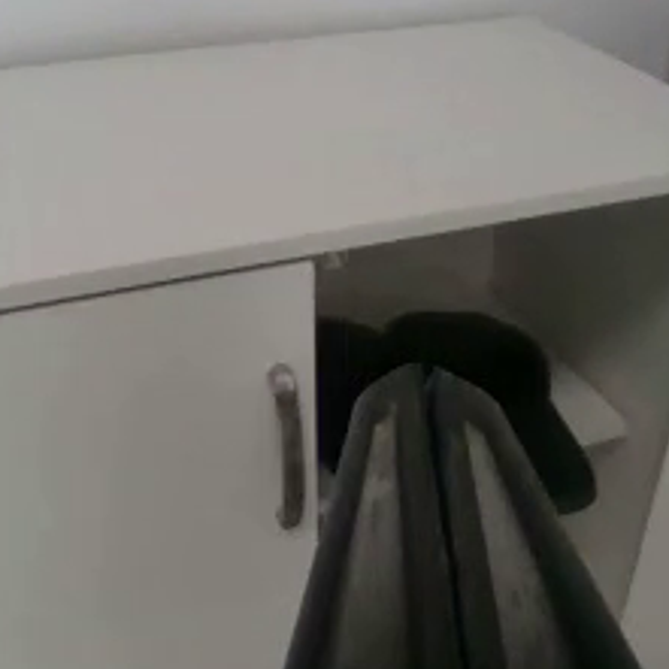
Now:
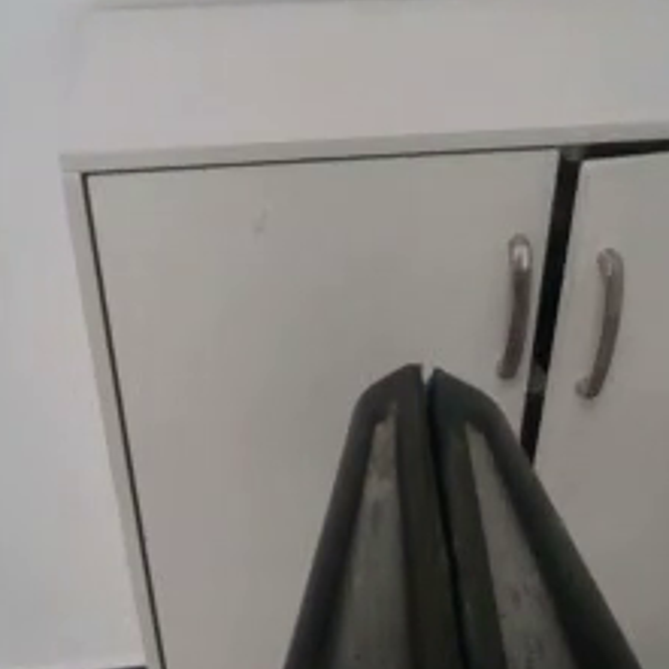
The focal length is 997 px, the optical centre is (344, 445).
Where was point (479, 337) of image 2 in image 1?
[249, 483]
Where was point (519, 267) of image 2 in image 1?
[286, 399]
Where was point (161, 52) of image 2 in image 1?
out of view
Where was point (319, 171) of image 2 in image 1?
[0, 324]
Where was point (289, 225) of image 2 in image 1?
out of view
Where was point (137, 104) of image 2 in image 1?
out of view
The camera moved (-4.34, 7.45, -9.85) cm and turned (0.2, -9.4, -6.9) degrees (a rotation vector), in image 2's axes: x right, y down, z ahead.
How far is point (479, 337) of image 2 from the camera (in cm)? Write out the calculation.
In image 1: (249, 483)
Lens distortion: small
Corrected for the turn = (249, 483) rotated by (-0.2, 9.4, 6.9) degrees = (408, 485)
Parallax in y = 485 - 337 = 148 px
Pixels from centre = 485 - 445 = 40 px
Depth = (focal length * move down - pixels from centre * move ahead) / parallax = (997 * 7.45 - 40 * (-9.85)) / 148 = (7427.65 - (-394)) / 148 = 7821.65 / 148 = 52.8 cm
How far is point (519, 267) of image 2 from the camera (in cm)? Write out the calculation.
In image 1: (286, 399)
Lens distortion: small
Corrected for the turn = (286, 399) rotated by (-0.2, 9.4, 6.9) degrees = (455, 406)
Parallax in y = 406 - 267 = 139 px
Pixels from centre = 406 - 445 = -39 px
Depth = (focal length * move down - pixels from centre * move ahead) / parallax = (997 * 7.45 - (-39) * (-9.85)) / 139 = (7427.65 - 384.15) / 139 = 7043.5 / 139 = 50.7 cm
